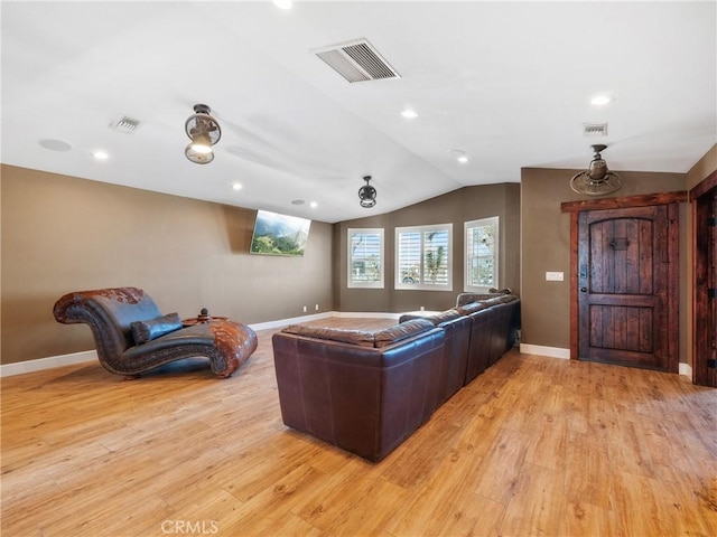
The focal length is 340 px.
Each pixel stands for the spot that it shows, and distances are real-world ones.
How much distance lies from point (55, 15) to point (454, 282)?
672cm

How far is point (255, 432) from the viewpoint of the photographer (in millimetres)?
2615

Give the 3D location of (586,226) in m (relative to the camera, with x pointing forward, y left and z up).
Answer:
(4.52, -3.04, 0.56)

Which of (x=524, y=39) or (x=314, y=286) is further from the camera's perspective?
(x=314, y=286)

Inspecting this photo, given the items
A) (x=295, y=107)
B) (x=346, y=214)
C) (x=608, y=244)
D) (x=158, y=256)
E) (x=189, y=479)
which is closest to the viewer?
(x=189, y=479)

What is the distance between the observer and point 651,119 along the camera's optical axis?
289 centimetres

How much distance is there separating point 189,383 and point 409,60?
3817mm

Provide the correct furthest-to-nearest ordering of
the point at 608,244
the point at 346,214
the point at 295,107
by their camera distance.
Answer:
the point at 346,214, the point at 608,244, the point at 295,107

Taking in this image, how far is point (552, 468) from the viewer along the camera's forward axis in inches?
83.7

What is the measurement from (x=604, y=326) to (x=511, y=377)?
5.44 feet

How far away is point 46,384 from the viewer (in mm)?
3709

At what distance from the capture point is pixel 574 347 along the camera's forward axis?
4.60m

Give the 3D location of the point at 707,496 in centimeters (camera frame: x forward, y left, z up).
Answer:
(187, -192, -126)

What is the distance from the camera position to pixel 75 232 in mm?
4477

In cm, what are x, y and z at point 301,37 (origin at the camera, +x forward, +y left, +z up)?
(233, 39, 159)

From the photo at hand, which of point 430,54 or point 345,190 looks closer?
point 430,54

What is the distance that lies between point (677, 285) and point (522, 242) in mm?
1760

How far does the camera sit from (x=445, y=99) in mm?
2979

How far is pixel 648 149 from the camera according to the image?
354cm

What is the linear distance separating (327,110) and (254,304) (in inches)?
173

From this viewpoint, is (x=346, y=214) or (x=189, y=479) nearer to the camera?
(x=189, y=479)

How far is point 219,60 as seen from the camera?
8.67 ft

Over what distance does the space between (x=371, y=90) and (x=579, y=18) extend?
5.15ft
